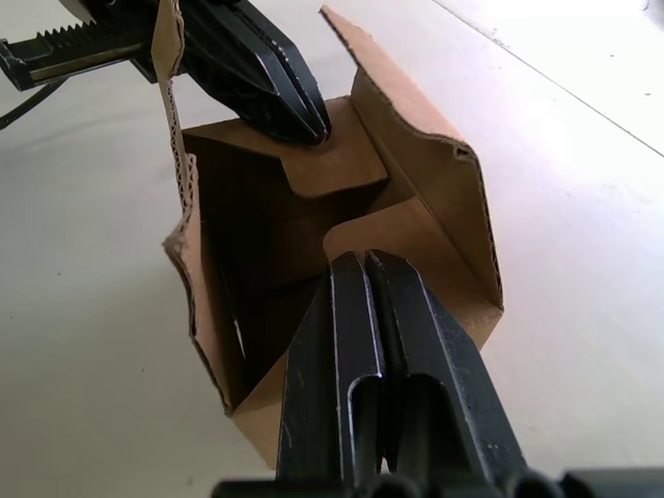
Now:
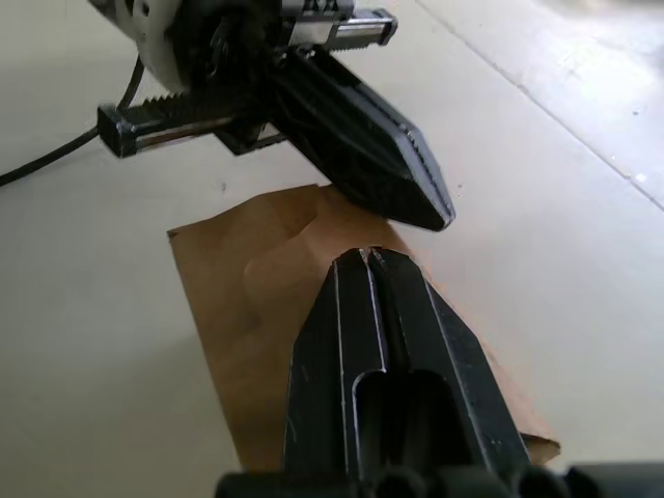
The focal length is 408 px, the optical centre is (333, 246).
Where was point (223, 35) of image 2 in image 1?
out of view
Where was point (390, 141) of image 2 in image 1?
moved
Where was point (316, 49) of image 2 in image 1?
out of view
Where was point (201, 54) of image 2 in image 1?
out of view
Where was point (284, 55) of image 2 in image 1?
out of view
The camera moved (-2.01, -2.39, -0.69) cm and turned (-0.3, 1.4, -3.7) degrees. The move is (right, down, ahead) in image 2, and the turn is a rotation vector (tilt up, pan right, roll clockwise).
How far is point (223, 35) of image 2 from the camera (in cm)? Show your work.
Match in image 1: out of view, so can't triangulate
Depth by eye ~ 12.4 cm
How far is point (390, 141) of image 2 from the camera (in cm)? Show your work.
Match in image 1: it moved, so can't triangulate
Depth by eye ~ 11.8 cm
